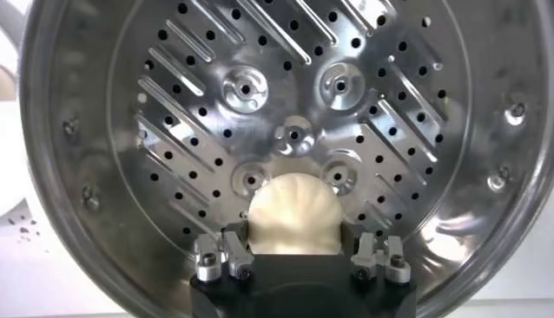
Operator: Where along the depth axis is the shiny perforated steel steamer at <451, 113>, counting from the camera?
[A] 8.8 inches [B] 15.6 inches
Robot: A
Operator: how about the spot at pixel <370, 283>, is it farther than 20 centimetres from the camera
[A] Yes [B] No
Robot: B
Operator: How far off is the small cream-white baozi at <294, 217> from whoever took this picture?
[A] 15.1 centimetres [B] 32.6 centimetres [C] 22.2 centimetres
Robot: C
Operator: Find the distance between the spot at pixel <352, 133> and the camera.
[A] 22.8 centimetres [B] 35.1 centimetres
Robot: A
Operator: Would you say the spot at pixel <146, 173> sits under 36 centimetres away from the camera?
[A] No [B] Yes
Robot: B
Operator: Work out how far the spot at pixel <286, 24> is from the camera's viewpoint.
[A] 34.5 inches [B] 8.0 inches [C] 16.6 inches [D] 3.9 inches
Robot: B
